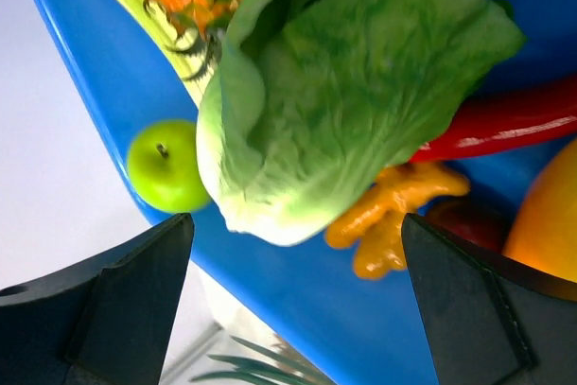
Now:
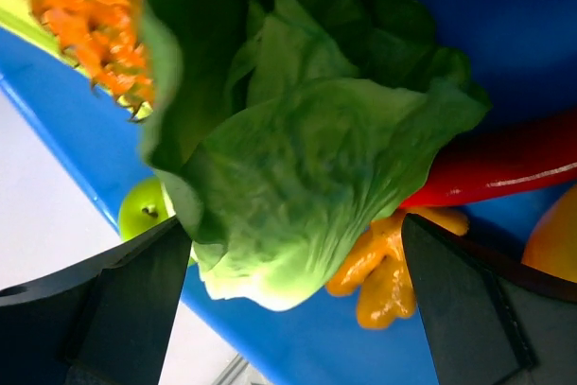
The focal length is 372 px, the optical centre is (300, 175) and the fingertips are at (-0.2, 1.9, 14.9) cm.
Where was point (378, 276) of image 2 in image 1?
[380, 229]
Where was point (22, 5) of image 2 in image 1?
out of view
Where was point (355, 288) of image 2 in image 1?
[354, 242]
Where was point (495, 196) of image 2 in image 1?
[501, 150]
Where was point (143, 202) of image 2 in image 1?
[156, 141]
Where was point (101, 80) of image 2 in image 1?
out of view
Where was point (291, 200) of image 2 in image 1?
[347, 100]
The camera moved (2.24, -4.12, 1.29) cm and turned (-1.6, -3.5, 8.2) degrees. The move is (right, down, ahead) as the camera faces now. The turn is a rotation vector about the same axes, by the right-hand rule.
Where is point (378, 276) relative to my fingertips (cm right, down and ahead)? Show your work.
Match in image 1: (380, 229)
Lens distortion: small
Corrected for the turn = (380, 229) rotated by (1.6, 3.5, -8.2) degrees = (410, 206)
Shift in y = 206 − 276 = -70 px
Pixels from centre = 206 − 175 = 31 px
Depth = (focal length × move down − pixels from centre × move ahead) / shift = (372 × (-4.12) − 31 × 1.29) / (-70) = (-1532.64 − 39.99) / (-70) = -1572.63 / (-70) = 22.5 cm
Right of the camera = (x − centre x) × depth / focal length = (378 − 300) × 22.5 / 372 = 4.7 cm
Down from the camera = (y − centre y) × depth / focal length = (276 − 175) × 22.5 / 372 = 6.1 cm
From the fingertips = (right, down, depth) − fingertips = (4.7, 6.1, 22.5) − (-0.2, 1.9, 14.9) = (4.9, 4.2, 7.6) cm
If I closed now, would that point be between the fingertips? no
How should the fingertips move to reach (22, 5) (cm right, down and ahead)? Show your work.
Match in image 1: out of view, so can't triangulate
Depth ≈ 19.4 cm
Right of the camera ≈ -14.7 cm
Down from the camera ≈ -9.0 cm
From the fingertips = (right, down, depth) − fingertips = (-14.7, -9.0, 19.4) − (-0.2, 1.9, 14.9) = (-14.5, -10.9, 4.5) cm
If I closed now, would that point be between the fingertips? no
